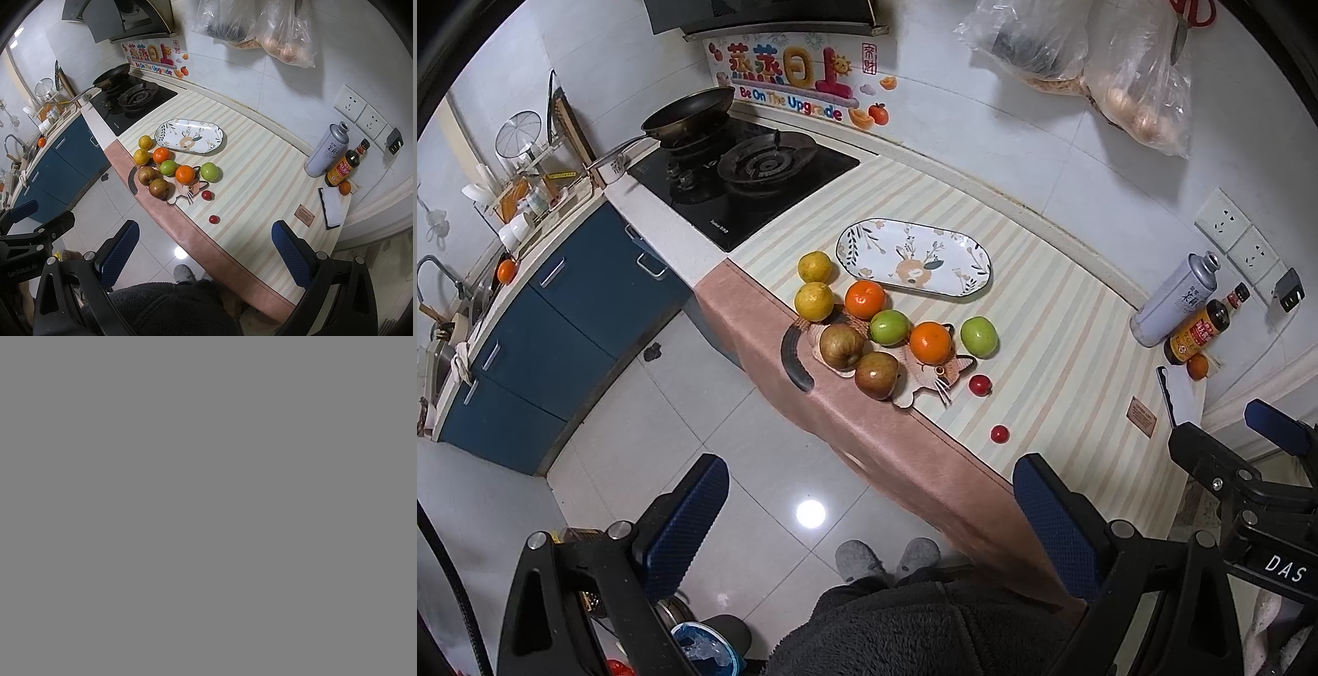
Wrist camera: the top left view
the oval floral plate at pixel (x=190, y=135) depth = 24.8 inches
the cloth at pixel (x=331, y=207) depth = 17.1 inches
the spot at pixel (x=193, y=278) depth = 39.9 inches
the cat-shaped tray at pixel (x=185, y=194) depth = 20.4 inches
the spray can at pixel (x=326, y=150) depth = 15.2 inches
